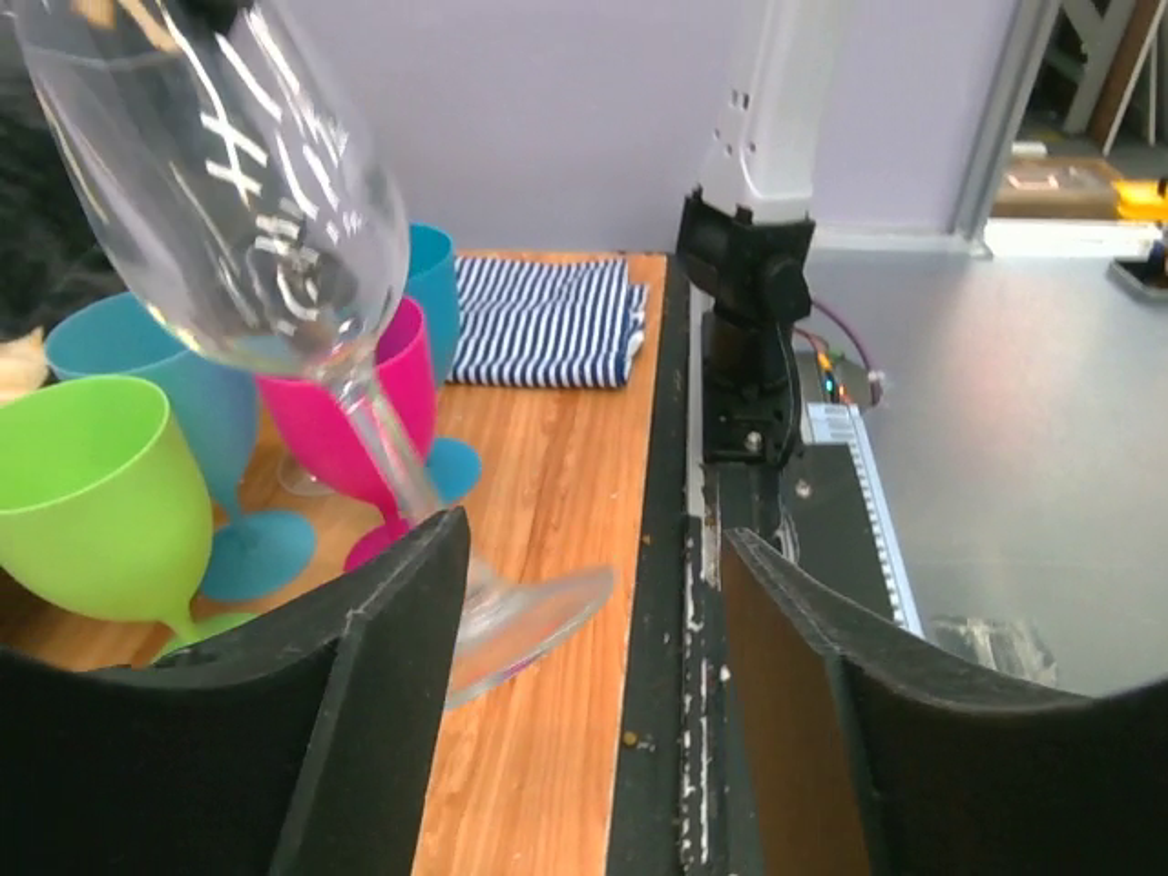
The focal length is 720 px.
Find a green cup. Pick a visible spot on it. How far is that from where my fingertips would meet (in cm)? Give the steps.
Where the fingertips would meet: at (591, 533), depth ≈ 14.9 cm
Green cup: at (103, 491), depth ≈ 25.8 cm
Forward = object depth - fingertip depth = 25.8 - 14.9 = 10.9 cm
Right of the fingertips ≈ -17.9 cm
Down from the fingertips ≈ -0.1 cm
Distance = √(forward² + right² + down²) = √(10.9² + (-17.9)² + (-0.1)²) = 21.0 cm
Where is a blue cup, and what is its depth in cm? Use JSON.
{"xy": [112, 336], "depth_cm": 35.8}
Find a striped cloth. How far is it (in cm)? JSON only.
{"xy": [541, 323], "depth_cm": 63.0}
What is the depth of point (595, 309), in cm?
64.4
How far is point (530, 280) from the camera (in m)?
0.702
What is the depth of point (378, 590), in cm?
9.9
